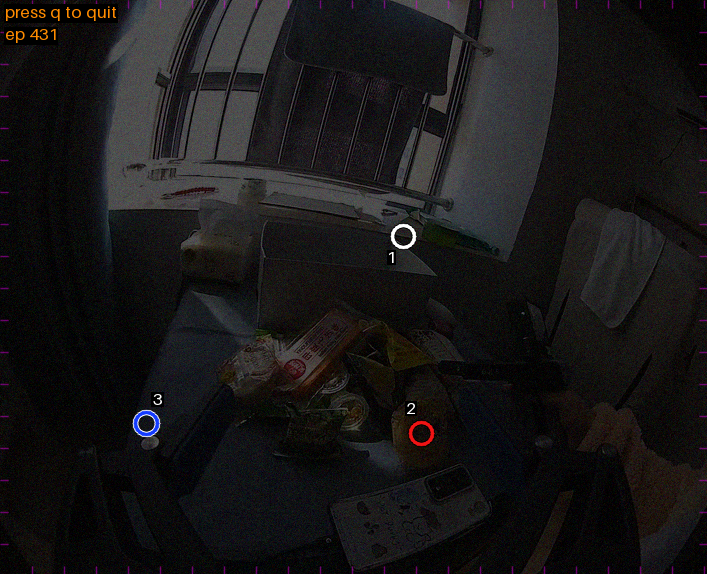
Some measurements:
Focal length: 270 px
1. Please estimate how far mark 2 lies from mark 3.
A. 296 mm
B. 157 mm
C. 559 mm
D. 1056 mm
A
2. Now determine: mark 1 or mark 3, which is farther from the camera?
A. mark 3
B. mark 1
B
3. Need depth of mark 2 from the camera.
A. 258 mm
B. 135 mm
A
